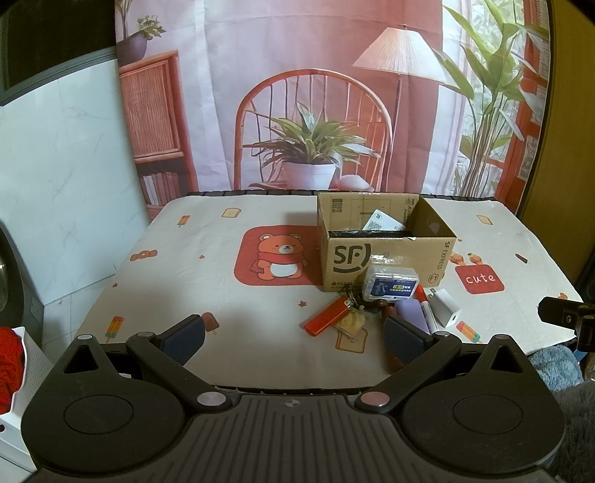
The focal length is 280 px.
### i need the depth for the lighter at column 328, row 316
About 380 millimetres

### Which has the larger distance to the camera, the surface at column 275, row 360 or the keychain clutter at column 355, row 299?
The keychain clutter at column 355, row 299

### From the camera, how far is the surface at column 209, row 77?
About 559 millimetres

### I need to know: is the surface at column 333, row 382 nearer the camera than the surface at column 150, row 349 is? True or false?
False

